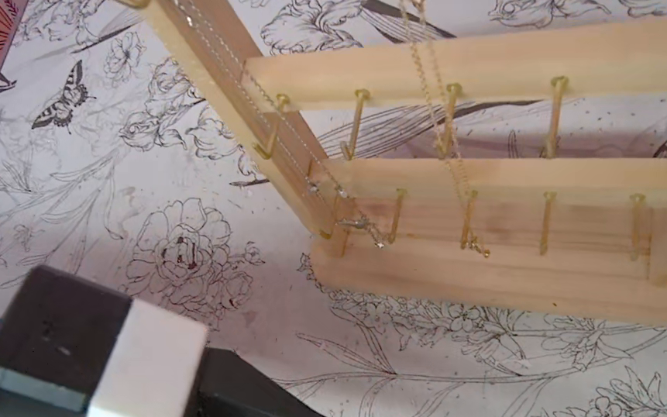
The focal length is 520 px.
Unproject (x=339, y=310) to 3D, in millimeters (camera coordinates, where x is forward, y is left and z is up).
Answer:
(392, -4, -74)

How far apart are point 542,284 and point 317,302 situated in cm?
16.2

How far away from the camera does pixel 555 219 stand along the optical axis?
35.2cm

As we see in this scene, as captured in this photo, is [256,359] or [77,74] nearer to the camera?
[256,359]

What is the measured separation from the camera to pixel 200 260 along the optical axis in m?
0.454

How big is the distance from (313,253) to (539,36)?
23.3cm

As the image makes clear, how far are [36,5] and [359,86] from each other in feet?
2.043

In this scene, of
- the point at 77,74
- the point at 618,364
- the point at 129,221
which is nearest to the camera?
the point at 618,364

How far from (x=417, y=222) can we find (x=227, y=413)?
225 millimetres

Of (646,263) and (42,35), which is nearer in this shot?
(646,263)

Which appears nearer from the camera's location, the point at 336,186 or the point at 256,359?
the point at 336,186

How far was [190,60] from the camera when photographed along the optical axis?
230mm

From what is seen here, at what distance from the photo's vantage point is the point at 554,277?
337mm

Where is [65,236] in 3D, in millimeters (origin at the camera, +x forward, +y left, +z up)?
(523, 274, -30)

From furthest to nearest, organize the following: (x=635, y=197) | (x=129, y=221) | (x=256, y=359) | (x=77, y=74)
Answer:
(x=77, y=74) → (x=129, y=221) → (x=256, y=359) → (x=635, y=197)

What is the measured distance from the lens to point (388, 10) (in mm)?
485

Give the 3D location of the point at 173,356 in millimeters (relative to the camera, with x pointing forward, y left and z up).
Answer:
(124, 40, -34)

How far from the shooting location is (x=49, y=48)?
0.648 meters

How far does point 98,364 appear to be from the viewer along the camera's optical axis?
0.115m

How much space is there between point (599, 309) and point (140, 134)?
0.438 meters

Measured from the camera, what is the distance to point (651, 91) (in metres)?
0.208

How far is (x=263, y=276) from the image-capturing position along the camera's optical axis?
42.6 cm

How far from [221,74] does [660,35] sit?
170 mm
